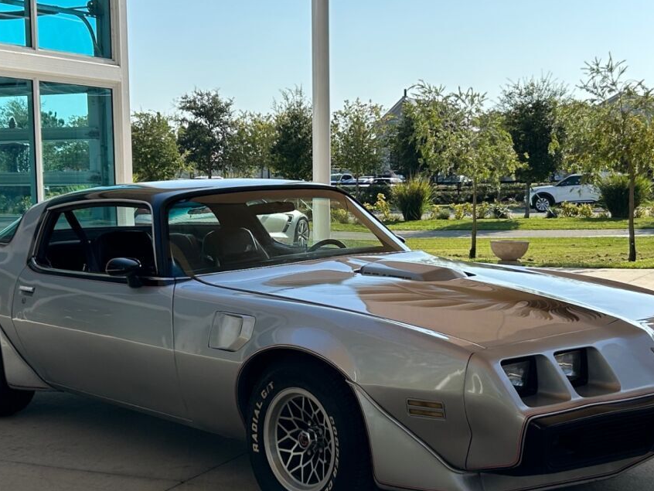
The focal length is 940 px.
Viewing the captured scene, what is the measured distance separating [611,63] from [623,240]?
17.7 ft

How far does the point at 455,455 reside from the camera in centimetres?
327

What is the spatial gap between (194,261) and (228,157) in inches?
1905

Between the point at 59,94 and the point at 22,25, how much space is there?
3.33 ft

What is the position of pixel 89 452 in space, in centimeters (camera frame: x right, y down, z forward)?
(-126, 110, 491)

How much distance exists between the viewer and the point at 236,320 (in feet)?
13.0

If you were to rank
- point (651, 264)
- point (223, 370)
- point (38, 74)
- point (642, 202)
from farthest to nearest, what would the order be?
point (642, 202), point (651, 264), point (38, 74), point (223, 370)

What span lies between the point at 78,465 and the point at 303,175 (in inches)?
1412

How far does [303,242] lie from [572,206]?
30028 mm

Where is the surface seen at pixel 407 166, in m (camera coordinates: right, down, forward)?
(3.95, -3.85, 45.95)

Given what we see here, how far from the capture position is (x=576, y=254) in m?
19.0

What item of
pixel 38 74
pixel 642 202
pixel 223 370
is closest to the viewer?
pixel 223 370

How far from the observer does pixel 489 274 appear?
460 centimetres

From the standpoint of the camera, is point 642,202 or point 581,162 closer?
point 581,162

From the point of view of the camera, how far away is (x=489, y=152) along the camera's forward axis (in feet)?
65.4

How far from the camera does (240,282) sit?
4296 millimetres

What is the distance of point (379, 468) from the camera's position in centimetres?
343

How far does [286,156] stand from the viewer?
4099 cm

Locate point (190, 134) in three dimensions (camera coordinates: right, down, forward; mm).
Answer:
(-7767, -6323, 53477)

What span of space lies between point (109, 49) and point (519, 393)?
37.4 ft

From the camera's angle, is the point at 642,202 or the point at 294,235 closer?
the point at 294,235

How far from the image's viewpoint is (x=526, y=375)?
3.34m

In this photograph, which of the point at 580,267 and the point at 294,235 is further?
the point at 580,267
